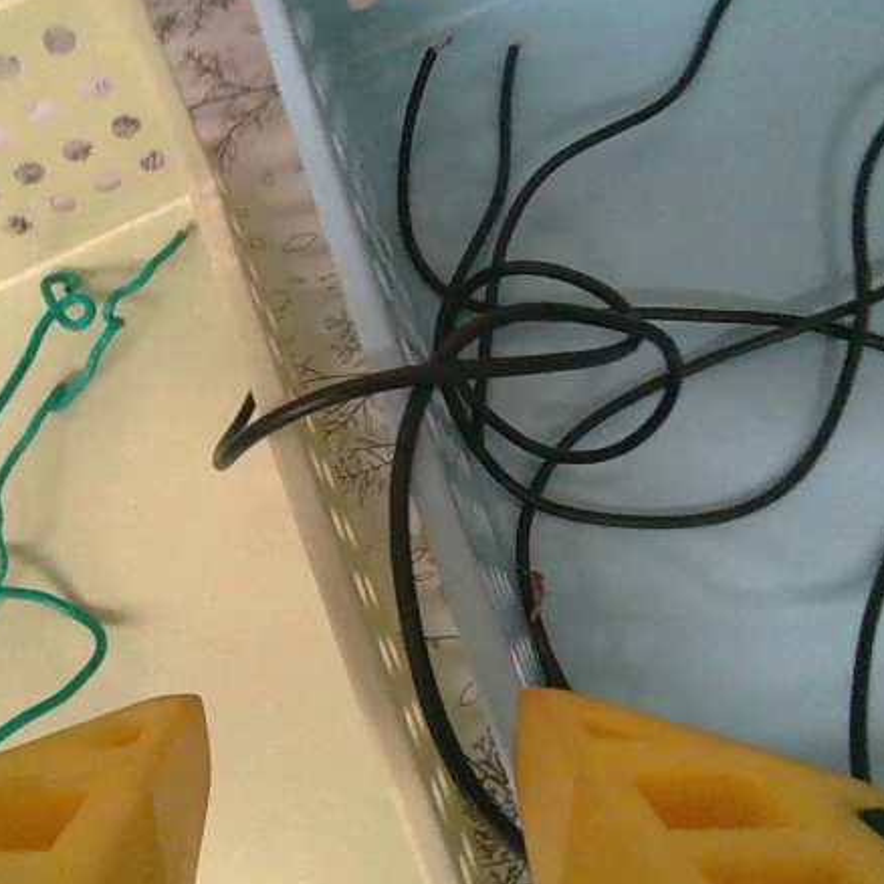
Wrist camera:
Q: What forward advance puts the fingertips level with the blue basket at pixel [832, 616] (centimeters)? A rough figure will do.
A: 8 centimeters
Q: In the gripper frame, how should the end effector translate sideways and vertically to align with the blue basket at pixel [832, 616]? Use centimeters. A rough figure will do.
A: Right 11 centimeters, down 4 centimeters
